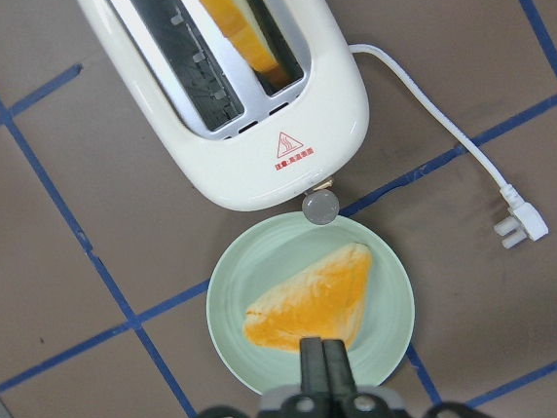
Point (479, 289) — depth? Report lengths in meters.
Roughly 0.436 meters from the viewpoint.
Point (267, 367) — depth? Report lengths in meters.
Roughly 0.461 meters from the viewpoint.
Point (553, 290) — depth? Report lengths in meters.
Roughly 0.429 meters from the viewpoint.
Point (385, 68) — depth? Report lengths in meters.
Roughly 0.407 meters from the viewpoint.
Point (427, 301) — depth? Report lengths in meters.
Roughly 0.444 meters from the viewpoint.
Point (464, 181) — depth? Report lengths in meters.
Roughly 0.419 meters from the viewpoint.
